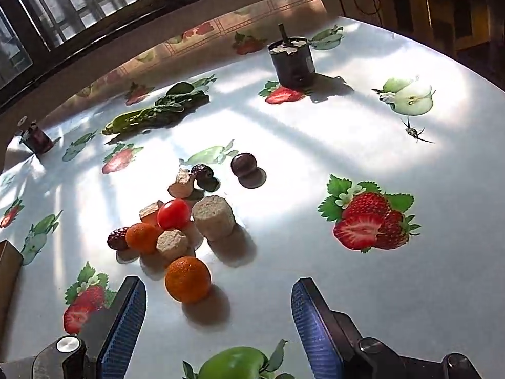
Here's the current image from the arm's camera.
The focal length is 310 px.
> Quick check: is the tangerine near 186,276 more than 2 inches wide? Reply YES or NO.
NO
> Tell me which way the tomato near 174,215 should move sideways to be centred in the frame.
right
> To drag the tangerine near 186,276 across to the tomato near 174,215, does it go up or down in the image?
up
